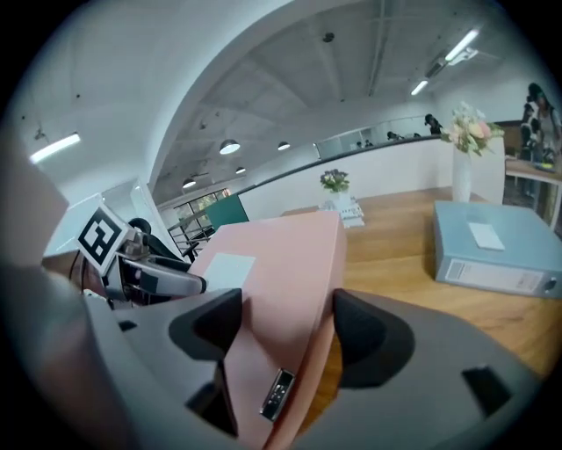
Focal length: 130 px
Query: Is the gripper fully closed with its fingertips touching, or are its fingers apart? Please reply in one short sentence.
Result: The gripper's fingers are apart, with a pink object between them.
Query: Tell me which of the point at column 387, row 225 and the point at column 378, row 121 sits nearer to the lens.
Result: Comparing how far the point at column 387, row 225 and the point at column 378, row 121 are from the camera, the nearer is the point at column 387, row 225.
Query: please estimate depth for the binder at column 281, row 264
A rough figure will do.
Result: From the viewpoint of this photo, the binder at column 281, row 264 is 0.1 metres away.
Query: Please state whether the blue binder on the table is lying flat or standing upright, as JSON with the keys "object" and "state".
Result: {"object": "blue binder", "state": "lying flat"}
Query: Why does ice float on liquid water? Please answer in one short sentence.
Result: Ice floats because it is less dense than liquid water.
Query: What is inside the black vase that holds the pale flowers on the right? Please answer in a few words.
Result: Flowers, but the vase is white.
